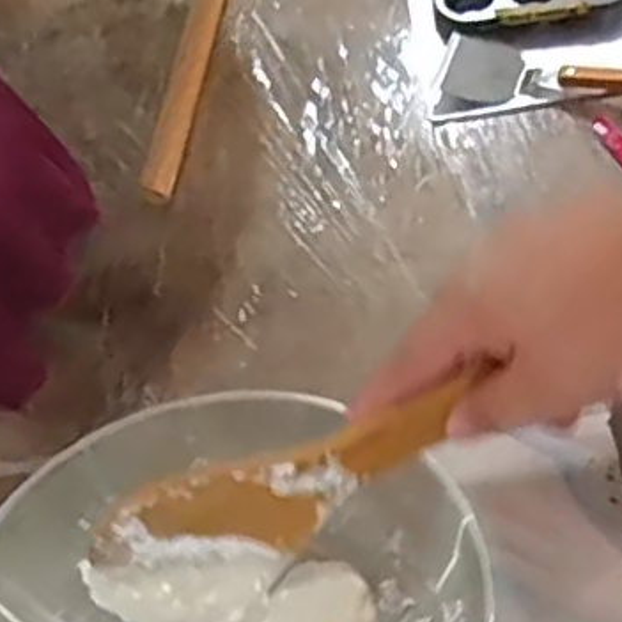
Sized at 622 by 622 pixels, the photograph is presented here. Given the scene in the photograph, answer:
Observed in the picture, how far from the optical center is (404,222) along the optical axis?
2.790 ft

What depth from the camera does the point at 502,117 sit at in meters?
0.884

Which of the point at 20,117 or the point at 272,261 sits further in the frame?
the point at 272,261

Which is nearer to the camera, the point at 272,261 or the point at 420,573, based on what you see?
the point at 420,573

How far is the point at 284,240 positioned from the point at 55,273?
0.192 meters

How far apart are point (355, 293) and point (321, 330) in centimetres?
4.2

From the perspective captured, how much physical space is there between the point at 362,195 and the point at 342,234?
44 millimetres

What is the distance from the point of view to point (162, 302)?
2.844ft

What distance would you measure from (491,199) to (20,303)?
1.264 ft

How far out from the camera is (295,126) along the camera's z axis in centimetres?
93.7

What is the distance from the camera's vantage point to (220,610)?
41.8 centimetres

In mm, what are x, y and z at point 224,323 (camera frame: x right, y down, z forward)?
(-69, 12, 845)

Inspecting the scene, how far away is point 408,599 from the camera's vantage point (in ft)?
1.692

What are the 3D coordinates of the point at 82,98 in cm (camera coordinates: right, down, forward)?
(-20.8, -19.6, 99.5)

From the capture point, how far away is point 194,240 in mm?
898

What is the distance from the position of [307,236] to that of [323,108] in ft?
0.484

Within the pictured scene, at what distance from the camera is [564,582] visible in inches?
48.59

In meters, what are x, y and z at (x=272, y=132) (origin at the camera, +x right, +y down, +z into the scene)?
(-0.032, -0.160, 0.935)

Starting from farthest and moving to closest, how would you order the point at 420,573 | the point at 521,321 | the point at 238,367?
the point at 238,367 > the point at 420,573 > the point at 521,321

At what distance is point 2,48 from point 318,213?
0.361 meters

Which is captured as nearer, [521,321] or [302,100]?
[521,321]

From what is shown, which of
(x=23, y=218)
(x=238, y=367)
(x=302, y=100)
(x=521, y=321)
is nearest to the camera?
(x=521, y=321)

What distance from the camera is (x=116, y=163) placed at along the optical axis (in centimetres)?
94.1
